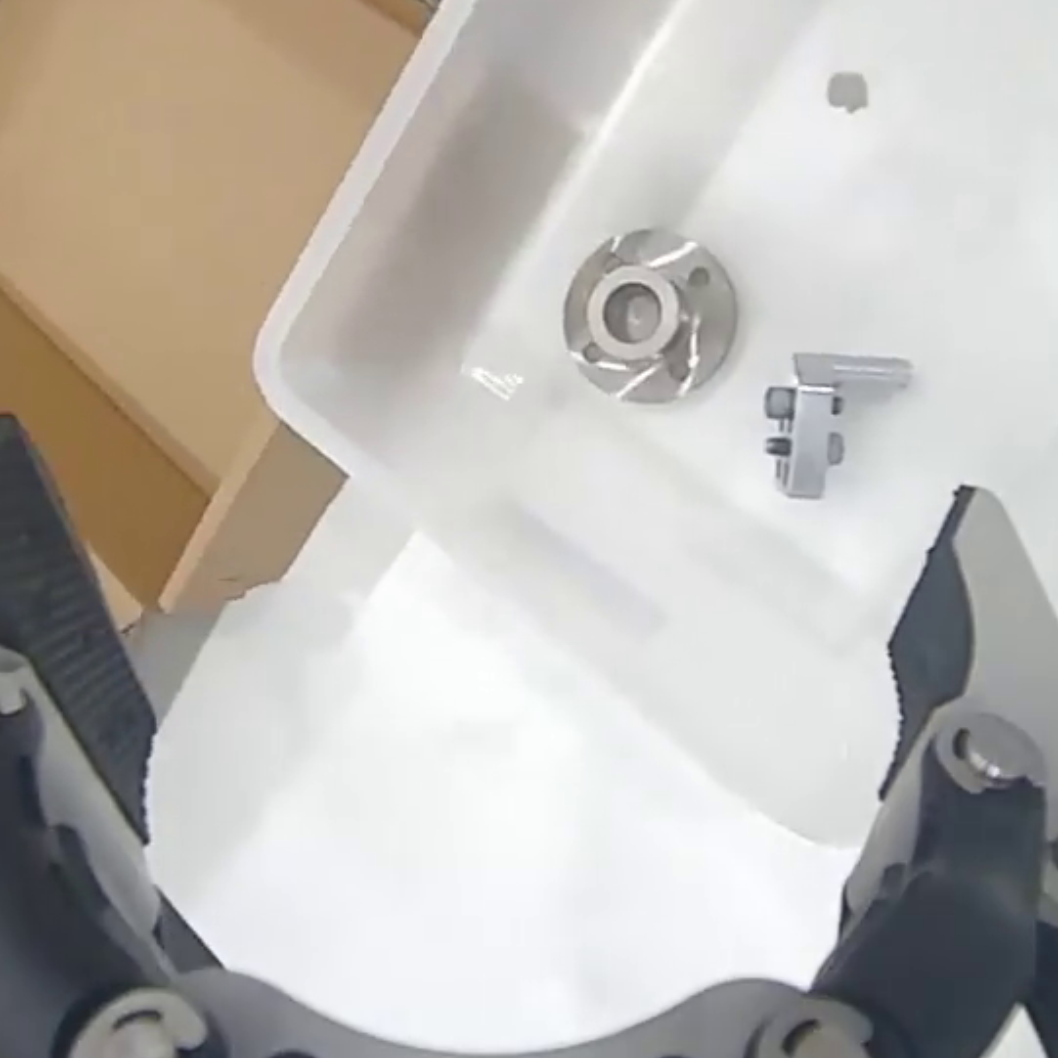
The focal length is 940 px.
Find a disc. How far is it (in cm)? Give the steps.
Pixel: (652, 317)
Endpoints: (611, 396), (690, 238)
Size in pixels = √((690 − 611)² + (396 − 238)²) = 177 px
Real size ≈ 5.4 cm
Distance = focal length × real size / size in pixels = 940 × 5.4 / 177 = 28.7 cm
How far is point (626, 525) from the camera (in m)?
0.31
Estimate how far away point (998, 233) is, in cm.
25.6
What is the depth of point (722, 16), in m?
0.28
